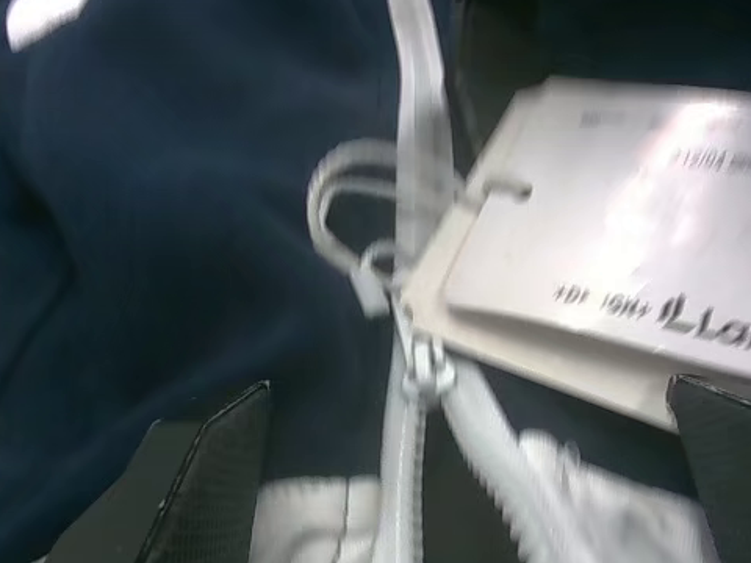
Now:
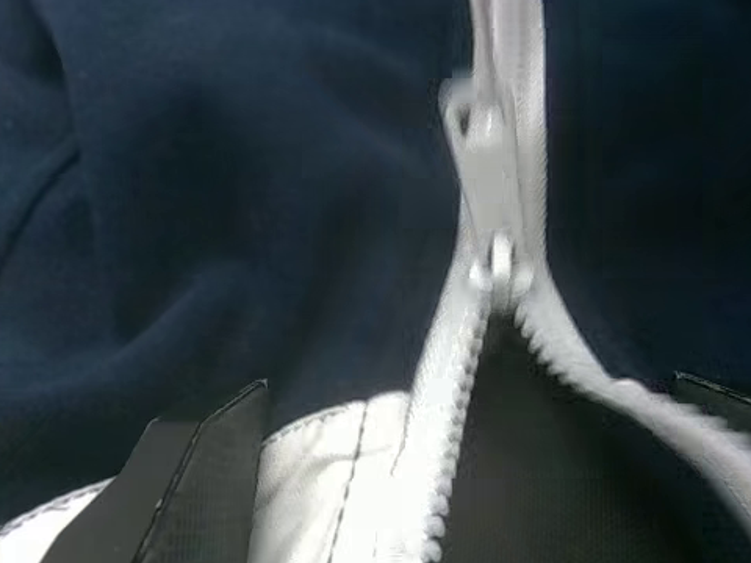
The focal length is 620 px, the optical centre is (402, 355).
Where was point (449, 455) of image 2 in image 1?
[401, 542]
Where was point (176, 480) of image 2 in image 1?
on the gripper
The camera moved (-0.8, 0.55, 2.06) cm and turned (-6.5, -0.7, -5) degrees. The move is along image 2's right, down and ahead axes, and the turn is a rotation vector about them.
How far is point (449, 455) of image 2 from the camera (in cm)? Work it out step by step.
Same point in image 1: (401, 542)
Lens distortion: small
Without the rotation = (401, 542) rotated by (6.5, 0.7, 5) degrees = (396, 467)
Parallax in x = 396 - 449 = -53 px
Pixels from centre = 396 - 402 = -6 px
Depth = (focal length * move right - pixels from centre * move ahead) / parallax = (620 * (-0.8) - (-6) * 2.06) / (-53) = (-496 - (-12.36)) / (-53) = -483.64 / (-53) = 9.1 cm
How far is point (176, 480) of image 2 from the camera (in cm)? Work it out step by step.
Same point in image 1: it moves with the camera, so can't triangulate
Depth by eye ≈ 7.0 cm
